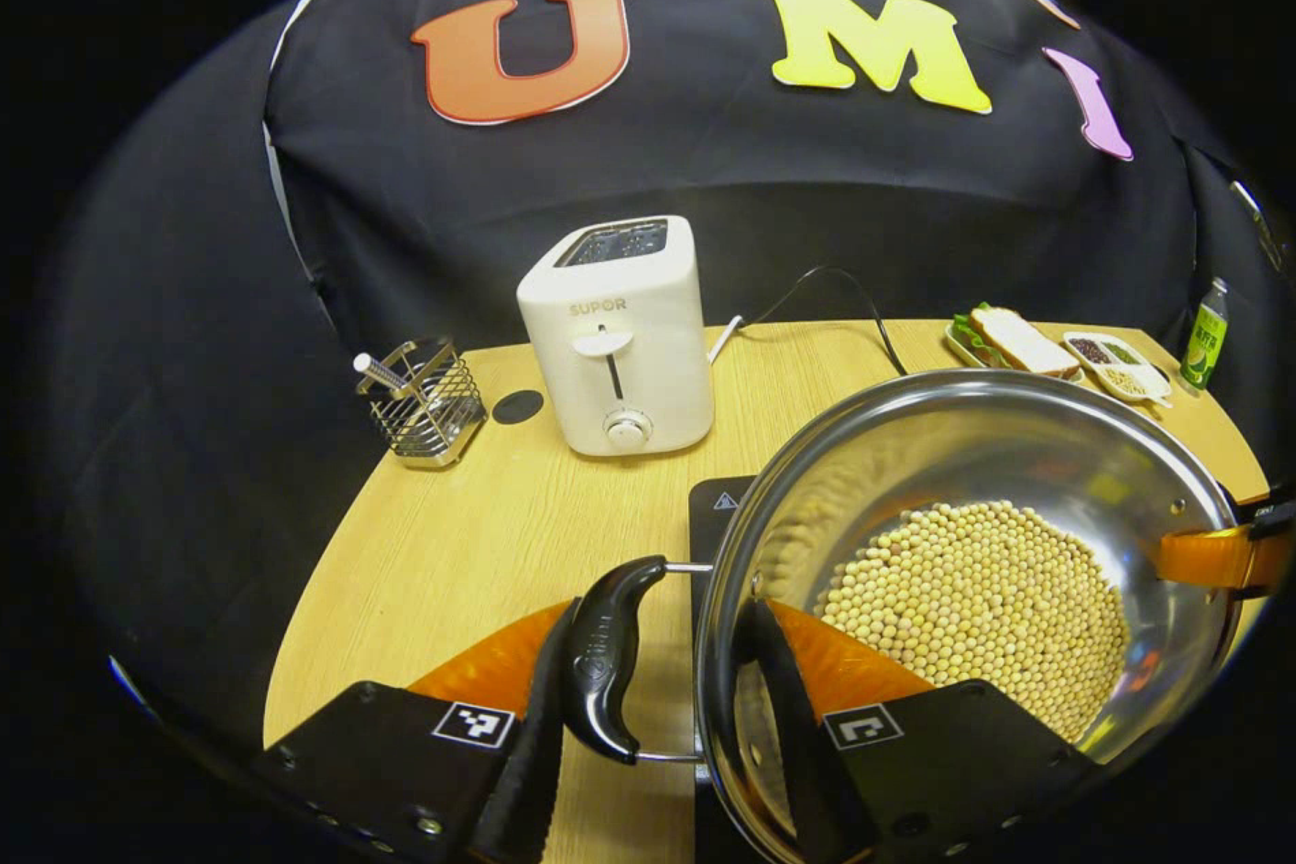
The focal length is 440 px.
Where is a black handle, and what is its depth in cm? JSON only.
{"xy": [605, 621], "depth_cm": 11.4}
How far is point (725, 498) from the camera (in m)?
0.222
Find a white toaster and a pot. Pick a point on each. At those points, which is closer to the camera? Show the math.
White toaster: at (611, 287), depth ≈ 22.6 cm
Pot: at (963, 434), depth ≈ 17.7 cm
Compare the depths: 17.7 < 22.6
Closer to the camera: pot
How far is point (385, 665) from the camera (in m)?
0.172
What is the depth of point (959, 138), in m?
0.355
